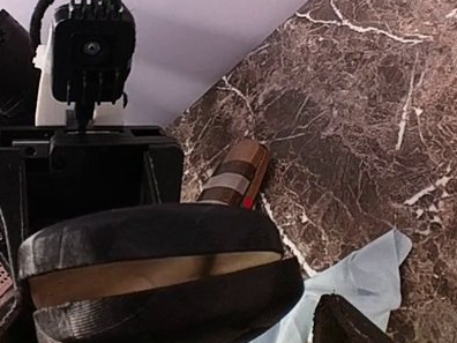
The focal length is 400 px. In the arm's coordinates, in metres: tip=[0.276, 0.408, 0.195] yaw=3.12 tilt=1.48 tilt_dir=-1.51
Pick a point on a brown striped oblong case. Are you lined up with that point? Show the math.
Brown striped oblong case: at (236, 181)
Where the gripper would land if it went straight down: (176, 321)
Error right in the picture ≈ -0.072 m, ignoring height (the point only appears right of the landing spot because of the viewpoint)
Error up in the picture ≈ 0.243 m
Picture right, in the arm's axes = (cos(yaw), sin(yaw)) = (cos(3.12), sin(3.12)) = (-1.000, 0.022)
Picture up, in the arm's axes = (-sin(yaw), cos(yaw)) = (-0.022, -1.000)
Move = error right × picture right + error up × picture up = -0.072 × (-1.000, 0.022) + 0.243 × (-0.022, -1.000) = (0.067, -0.245) m
Goal = tip + move = (0.276, 0.408) + (0.067, -0.245) = (0.343, 0.163) m
Distance to move = √(0.067² + (-0.245)²) = 0.254 m
Lined up (within 0.02 m)? 0.254 ≥ 0.02, so no
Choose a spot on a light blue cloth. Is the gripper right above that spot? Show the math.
Light blue cloth: at (366, 280)
Where the gripper would land if it went straight down: (176, 321)
Error right in the picture ≈ 0.009 m
Error up in the picture ≈ 0.087 m
Picture right, in the arm's axes = (cos(yaw), sin(yaw)) = (cos(3.12), sin(3.12)) = (-1.000, 0.022)
Picture up, in the arm's axes = (-sin(yaw), cos(yaw)) = (-0.022, -1.000)
Move = error right × picture right + error up × picture up = 0.009 × (-1.000, 0.022) + 0.087 × (-0.022, -1.000) = (-0.011, -0.087) m
Goal = tip + move = (0.276, 0.408) + (-0.011, -0.087) = (0.265, 0.321) m
Distance to move = √((-0.011)² + (-0.087)²) = 0.088 m
Lined up (within 0.02 m)? 0.088 ≥ 0.02, so no
